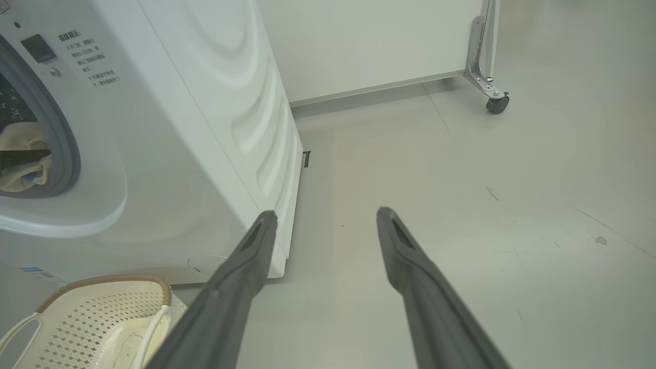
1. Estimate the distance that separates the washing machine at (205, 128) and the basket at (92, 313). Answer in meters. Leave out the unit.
0.466
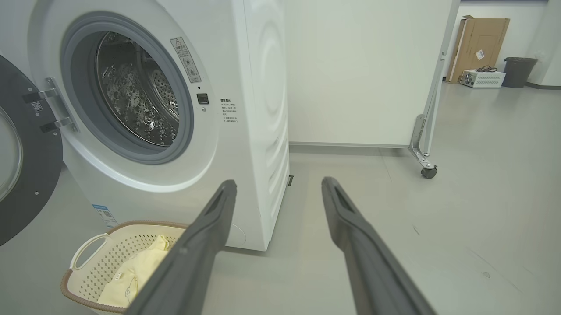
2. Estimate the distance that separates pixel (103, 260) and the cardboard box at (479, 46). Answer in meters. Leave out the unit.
3.511
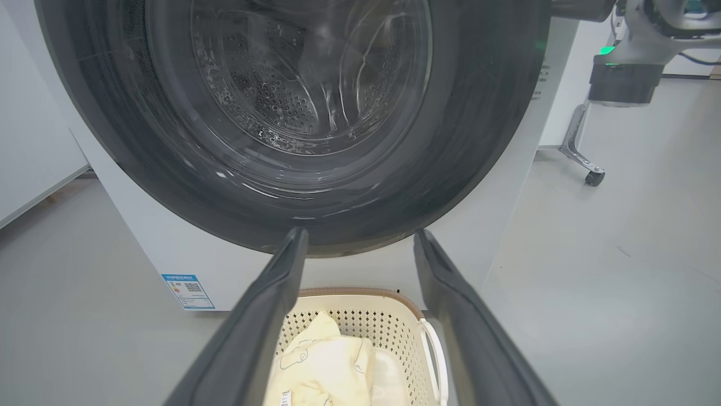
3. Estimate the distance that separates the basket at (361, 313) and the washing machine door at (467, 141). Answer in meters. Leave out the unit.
0.319
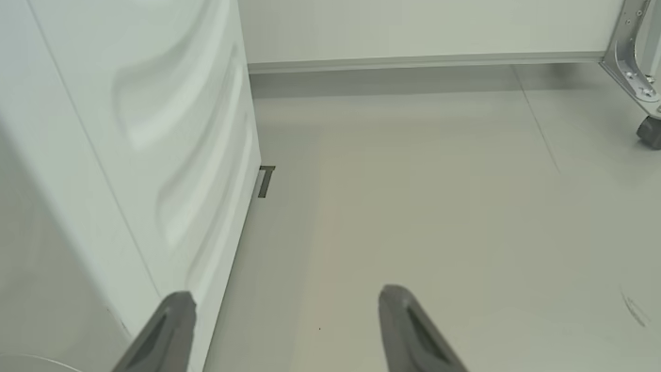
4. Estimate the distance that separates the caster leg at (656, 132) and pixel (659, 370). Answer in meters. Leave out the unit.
0.411
